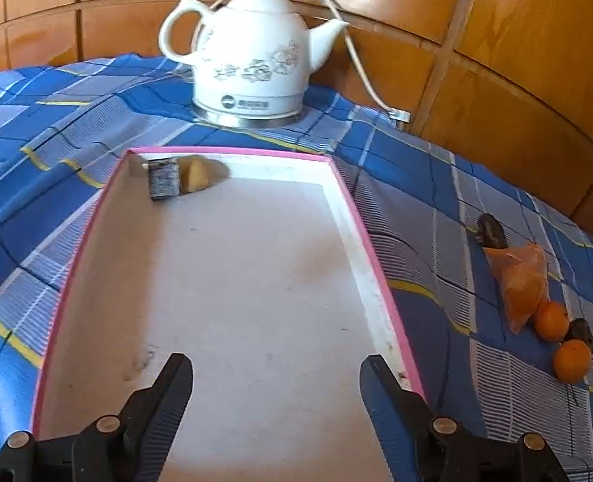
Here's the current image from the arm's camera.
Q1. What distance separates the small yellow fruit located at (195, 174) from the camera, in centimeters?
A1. 25.3

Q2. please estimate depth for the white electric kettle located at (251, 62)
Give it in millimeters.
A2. 328

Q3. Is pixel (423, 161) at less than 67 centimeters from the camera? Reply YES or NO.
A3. YES

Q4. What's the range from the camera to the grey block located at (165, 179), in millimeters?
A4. 235

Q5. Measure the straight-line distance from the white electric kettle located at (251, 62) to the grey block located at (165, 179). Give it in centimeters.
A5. 18.8

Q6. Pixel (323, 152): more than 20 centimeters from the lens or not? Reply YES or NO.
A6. YES

